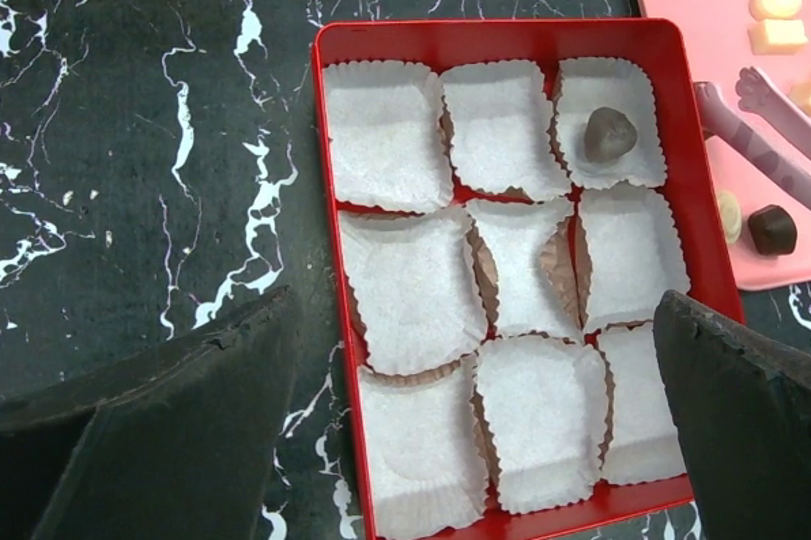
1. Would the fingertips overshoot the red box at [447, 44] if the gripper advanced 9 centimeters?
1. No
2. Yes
1.
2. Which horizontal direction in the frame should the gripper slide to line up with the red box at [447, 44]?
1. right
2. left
2.
